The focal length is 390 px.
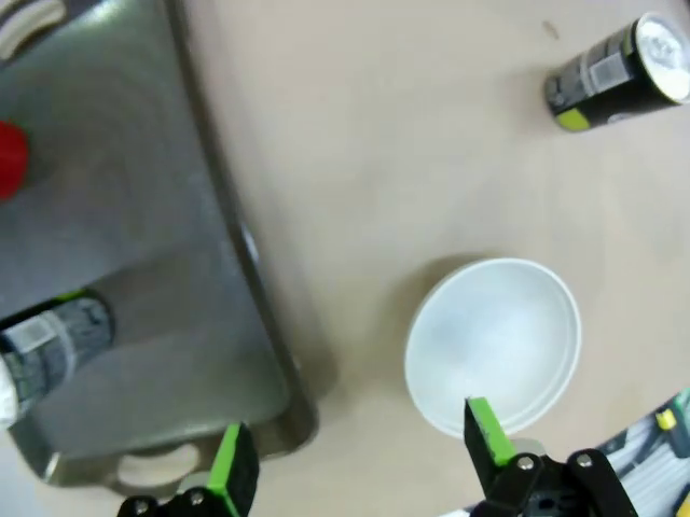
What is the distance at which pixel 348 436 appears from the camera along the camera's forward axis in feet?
0.887

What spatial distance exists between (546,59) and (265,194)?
24.5 cm

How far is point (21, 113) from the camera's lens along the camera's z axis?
209 mm

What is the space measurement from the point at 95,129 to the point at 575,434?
46.9 centimetres

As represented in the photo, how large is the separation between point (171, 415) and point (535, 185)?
318 millimetres

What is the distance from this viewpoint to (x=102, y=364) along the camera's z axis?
0.800ft

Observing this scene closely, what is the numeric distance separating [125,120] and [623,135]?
1.297 feet

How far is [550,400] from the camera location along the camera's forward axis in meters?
0.237

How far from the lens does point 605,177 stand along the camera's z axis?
27.0cm

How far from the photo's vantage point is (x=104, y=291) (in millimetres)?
236

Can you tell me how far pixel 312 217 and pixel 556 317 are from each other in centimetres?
17.8

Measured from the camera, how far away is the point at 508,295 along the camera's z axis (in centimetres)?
24.1

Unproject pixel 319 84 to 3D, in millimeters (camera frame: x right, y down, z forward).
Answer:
(-11, -119, 236)

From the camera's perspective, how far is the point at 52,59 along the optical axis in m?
0.206

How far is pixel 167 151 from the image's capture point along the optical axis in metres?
0.225

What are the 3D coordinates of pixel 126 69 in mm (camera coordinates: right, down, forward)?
(-141, -133, 213)

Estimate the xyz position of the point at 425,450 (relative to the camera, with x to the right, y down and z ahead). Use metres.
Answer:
(0.070, 0.146, 0.281)

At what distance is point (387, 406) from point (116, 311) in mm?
204

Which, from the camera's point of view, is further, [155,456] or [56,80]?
[155,456]
